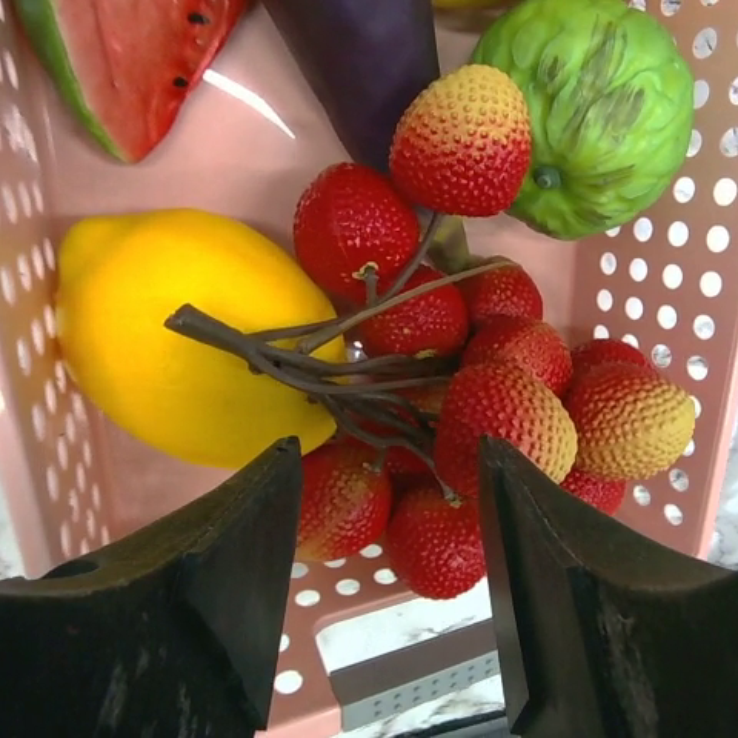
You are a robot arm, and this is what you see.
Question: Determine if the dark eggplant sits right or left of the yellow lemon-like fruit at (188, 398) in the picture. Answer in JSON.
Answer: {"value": "right"}

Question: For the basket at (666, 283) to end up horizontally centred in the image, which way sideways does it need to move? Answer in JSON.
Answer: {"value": "left"}

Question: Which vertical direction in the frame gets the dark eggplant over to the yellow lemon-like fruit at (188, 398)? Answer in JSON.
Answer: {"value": "down"}

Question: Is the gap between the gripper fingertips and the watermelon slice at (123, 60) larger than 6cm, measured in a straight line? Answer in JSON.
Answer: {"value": true}

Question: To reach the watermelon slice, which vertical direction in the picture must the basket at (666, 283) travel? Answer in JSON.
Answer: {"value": "up"}

